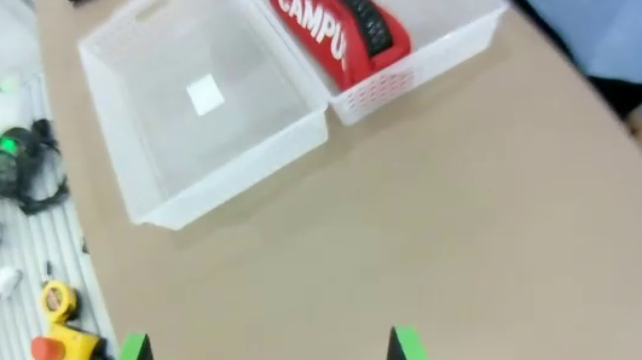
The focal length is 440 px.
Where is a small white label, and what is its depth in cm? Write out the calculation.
Position in the image: (206, 96)
Endpoints: (192, 101), (218, 88)
Apparent size = √((218 − 192)² + (101 − 88)²) = 29 px
True size ≈ 3.5 cm
Depth = focal length × true size / apparent size = 440 × 3.5 / 29 = 53.1 cm
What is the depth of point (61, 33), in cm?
65.9
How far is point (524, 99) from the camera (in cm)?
39.1
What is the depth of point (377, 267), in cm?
39.6
